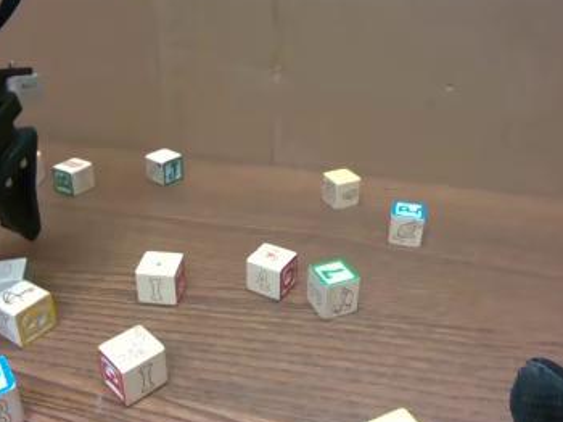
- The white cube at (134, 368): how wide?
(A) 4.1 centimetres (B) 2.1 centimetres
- (A) 4.1 centimetres
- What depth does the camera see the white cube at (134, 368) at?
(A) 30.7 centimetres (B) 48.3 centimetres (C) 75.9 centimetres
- (A) 30.7 centimetres
